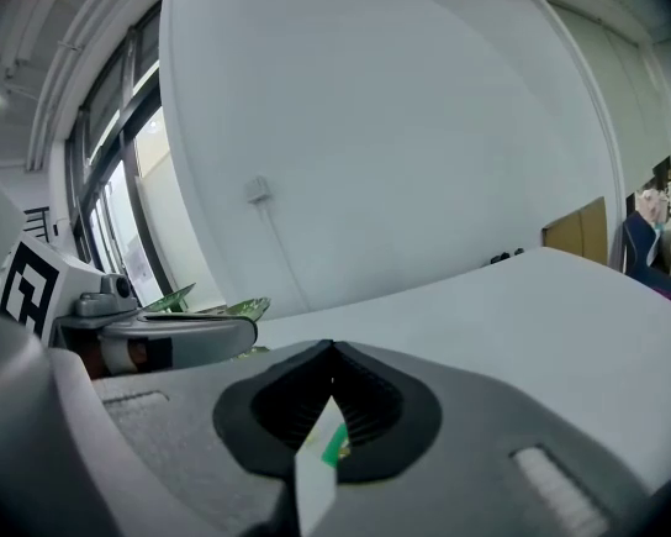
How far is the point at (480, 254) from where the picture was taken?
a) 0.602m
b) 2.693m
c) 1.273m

a

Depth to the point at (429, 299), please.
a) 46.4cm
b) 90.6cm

a

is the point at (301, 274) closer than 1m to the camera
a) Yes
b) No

a

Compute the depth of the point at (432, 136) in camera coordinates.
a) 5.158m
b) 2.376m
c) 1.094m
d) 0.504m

d

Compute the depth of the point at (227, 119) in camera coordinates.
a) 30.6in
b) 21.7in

b

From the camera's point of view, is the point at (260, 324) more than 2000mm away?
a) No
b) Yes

a

